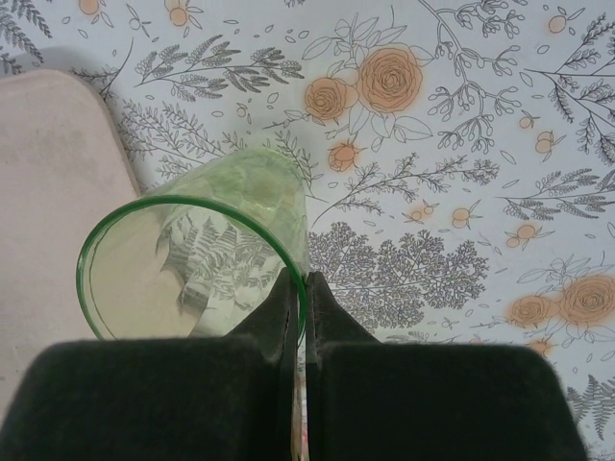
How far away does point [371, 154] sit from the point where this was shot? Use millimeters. 254 millimeters
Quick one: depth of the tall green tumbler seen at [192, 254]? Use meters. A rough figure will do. 0.18 meters
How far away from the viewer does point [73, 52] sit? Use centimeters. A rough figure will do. 25 centimeters
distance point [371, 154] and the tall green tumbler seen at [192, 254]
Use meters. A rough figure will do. 0.14 meters
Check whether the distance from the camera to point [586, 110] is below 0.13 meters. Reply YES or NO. NO
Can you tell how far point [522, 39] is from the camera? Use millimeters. 219 millimeters
